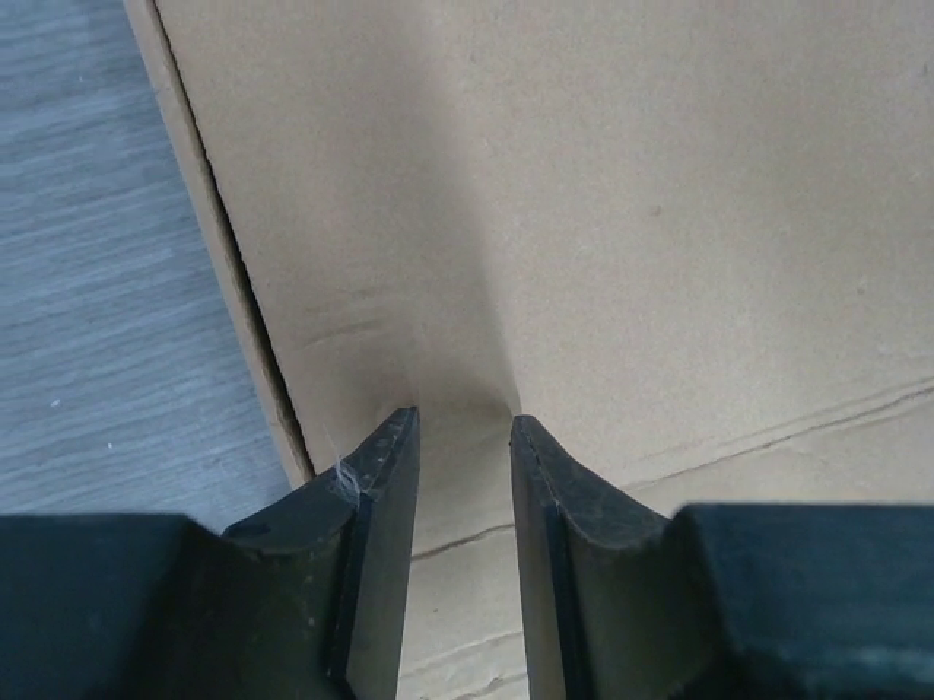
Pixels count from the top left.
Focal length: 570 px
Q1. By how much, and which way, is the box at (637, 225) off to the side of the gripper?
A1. 4.8 cm to the right

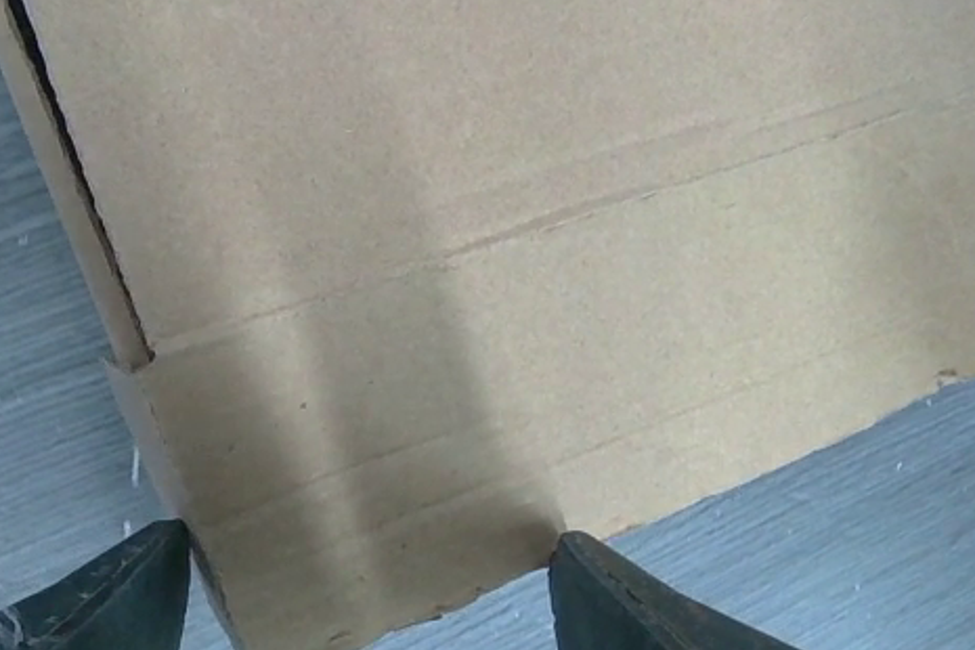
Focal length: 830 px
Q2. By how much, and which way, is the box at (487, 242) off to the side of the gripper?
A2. 2.1 cm to the right

